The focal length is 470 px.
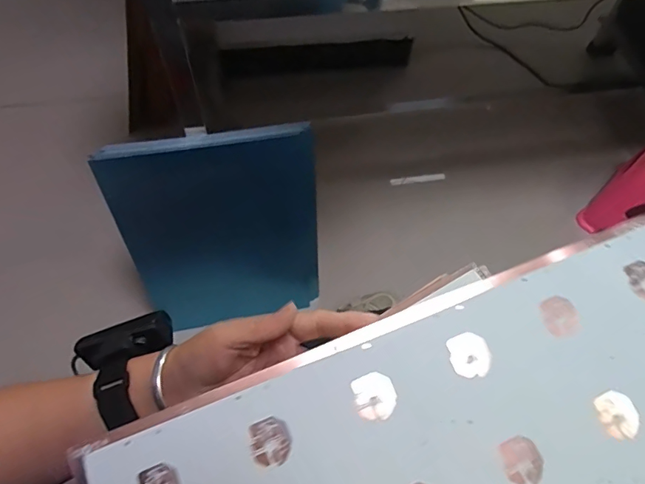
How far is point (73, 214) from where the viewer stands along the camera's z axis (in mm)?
1264

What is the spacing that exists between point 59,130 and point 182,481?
1246mm

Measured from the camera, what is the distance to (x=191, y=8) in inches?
20.09

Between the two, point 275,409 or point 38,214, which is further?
point 38,214

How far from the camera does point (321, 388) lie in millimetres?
297

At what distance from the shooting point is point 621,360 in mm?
303

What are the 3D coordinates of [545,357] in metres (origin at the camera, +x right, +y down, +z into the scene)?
(0.149, 0.077, 0.308)

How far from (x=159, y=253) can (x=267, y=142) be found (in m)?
0.280

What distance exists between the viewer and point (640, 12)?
1.223m

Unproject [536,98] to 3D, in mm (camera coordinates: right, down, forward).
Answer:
(575, -385, 1237)

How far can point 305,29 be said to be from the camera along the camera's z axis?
3.912 feet

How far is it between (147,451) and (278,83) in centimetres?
108.9

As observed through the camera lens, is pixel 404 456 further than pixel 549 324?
No

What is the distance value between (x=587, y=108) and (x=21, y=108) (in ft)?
4.779

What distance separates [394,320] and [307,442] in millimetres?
94

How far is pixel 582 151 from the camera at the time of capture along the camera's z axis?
1.237 m

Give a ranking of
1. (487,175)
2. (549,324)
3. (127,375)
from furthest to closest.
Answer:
(487,175)
(127,375)
(549,324)

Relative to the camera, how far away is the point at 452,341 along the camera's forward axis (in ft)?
1.004

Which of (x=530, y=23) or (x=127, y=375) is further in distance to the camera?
(x=530, y=23)

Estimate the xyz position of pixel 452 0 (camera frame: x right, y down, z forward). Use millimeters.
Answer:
(159, -295, 565)

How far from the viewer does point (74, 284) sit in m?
1.367

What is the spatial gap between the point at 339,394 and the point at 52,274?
1294 millimetres

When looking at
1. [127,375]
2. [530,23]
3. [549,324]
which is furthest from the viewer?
[530,23]
